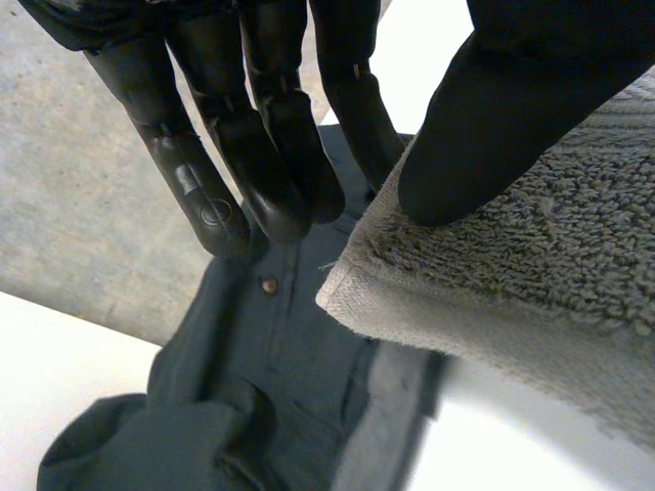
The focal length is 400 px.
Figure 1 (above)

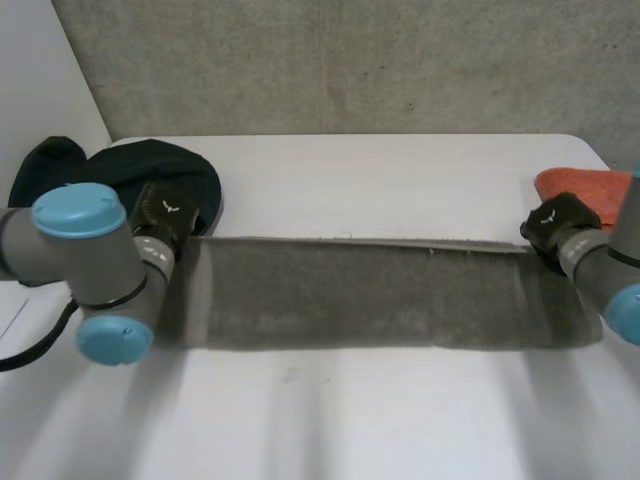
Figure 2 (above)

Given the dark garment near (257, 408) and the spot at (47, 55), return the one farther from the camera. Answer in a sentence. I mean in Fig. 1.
Measured from the camera, the farther of the dark garment near (257, 408) and the spot at (47, 55) is the spot at (47, 55).
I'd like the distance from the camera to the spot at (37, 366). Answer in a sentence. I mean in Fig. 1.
The range from the camera to the spot at (37, 366) is 0.460 m.
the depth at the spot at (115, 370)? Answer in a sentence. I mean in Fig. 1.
Judging by eye, the spot at (115, 370) is 0.519 m from the camera.
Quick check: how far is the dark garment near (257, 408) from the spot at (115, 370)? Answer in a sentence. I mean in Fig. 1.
The distance of the dark garment near (257, 408) from the spot at (115, 370) is about 0.336 m.
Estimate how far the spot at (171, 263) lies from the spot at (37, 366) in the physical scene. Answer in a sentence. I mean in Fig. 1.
The distance of the spot at (37, 366) from the spot at (171, 263) is about 0.203 m.
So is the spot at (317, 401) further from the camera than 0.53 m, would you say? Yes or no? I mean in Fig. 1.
no
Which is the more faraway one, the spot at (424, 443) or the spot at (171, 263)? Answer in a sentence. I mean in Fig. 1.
Looking at the spot at (424, 443) and the spot at (171, 263), the one further back is the spot at (171, 263).
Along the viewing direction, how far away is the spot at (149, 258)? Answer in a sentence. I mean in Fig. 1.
The spot at (149, 258) appears at a camera distance of 0.578 m.
